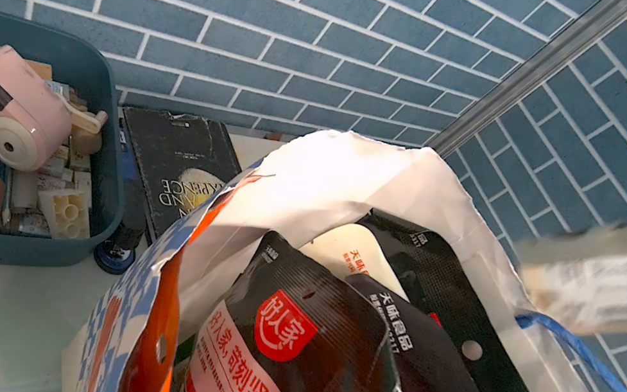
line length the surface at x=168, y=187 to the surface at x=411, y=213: 0.297 meters
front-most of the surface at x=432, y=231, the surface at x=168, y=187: The surface at x=432, y=231
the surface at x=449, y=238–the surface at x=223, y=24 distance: 0.373 meters
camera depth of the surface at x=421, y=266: 0.254 meters
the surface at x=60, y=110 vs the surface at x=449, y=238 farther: The surface at x=60, y=110
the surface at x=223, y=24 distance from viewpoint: 0.510 meters
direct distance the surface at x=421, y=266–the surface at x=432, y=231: 0.019 meters
